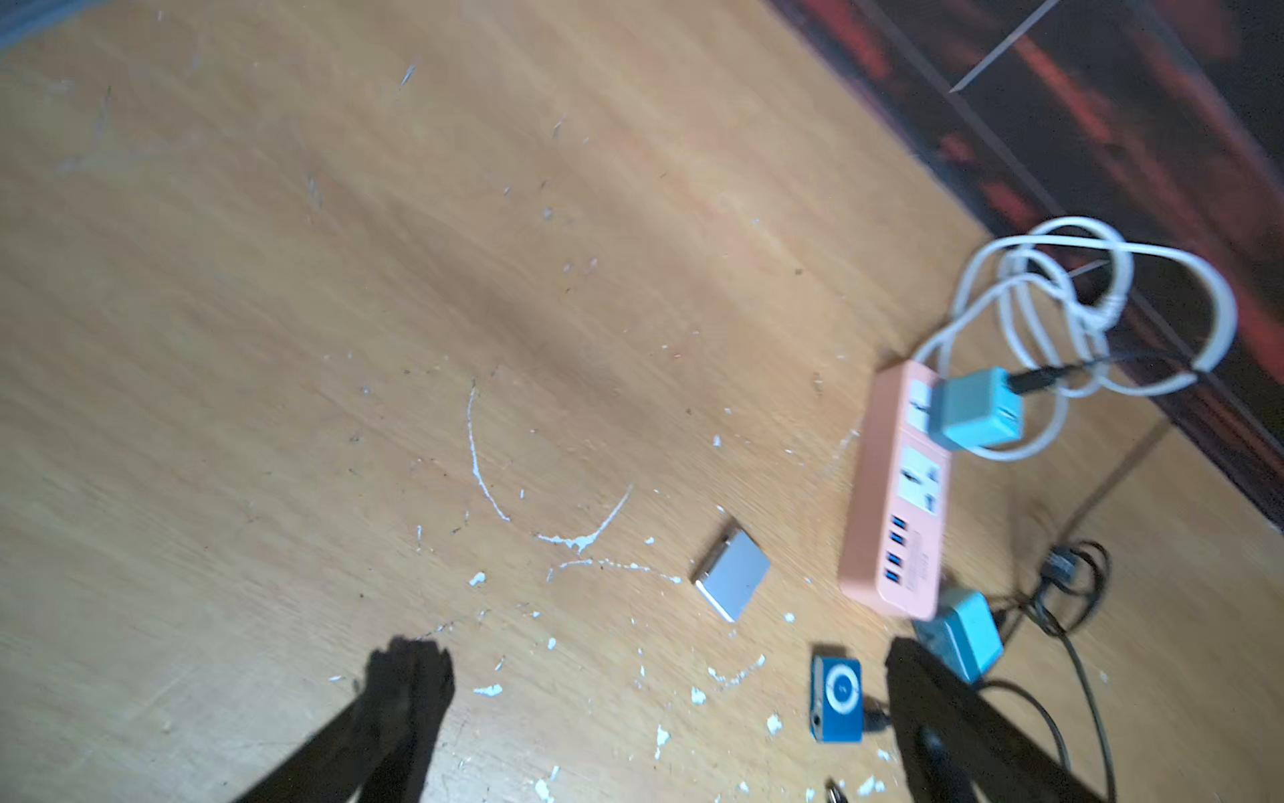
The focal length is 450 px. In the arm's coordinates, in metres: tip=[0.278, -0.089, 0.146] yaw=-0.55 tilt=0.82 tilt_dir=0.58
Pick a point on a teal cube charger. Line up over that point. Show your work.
Teal cube charger: at (974, 416)
Spot straight below the gripper: (538, 588)
Offset right in the image ≈ 0.248 m
Offset up in the image ≈ 0.090 m
Image right, in the arm's axes = (cos(yaw), sin(yaw)) = (cos(-0.55), sin(-0.55)) = (0.853, -0.523)
Image up, in the arm's axes = (-sin(yaw), cos(yaw)) = (0.523, 0.853)
Move = offset right · image right + offset up · image up = 0.248 · (0.853, -0.523) + 0.090 · (0.523, 0.853) = (0.259, -0.053) m
Target = tip + move = (0.278, -0.089) + (0.259, -0.053) = (0.537, -0.142) m
Length of the move = √(0.259² + (-0.053)²) = 0.264 m
Lined up before the move (within 0.02 m)? 0.264 ≥ 0.02, so no
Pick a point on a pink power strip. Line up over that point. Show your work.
Pink power strip: at (889, 564)
Spot straight below the gripper: (538, 588)
Offset right in the image ≈ 0.197 m
Offset up in the image ≈ 0.007 m
Image right, in the arm's axes = (cos(yaw), sin(yaw)) = (cos(-0.55), sin(-0.55)) = (0.853, -0.523)
Image up, in the arm's axes = (-sin(yaw), cos(yaw)) = (0.523, 0.853)
Move = offset right · image right + offset up · image up = 0.197 · (0.853, -0.523) + 0.007 · (0.523, 0.853) = (0.172, -0.097) m
Target = tip + move = (0.278, -0.089) + (0.172, -0.097) = (0.450, -0.186) m
Length of the move = √(0.172² + (-0.097)²) = 0.197 m
Lined up before the move (within 0.02 m)? 0.197 ≥ 0.02, so no
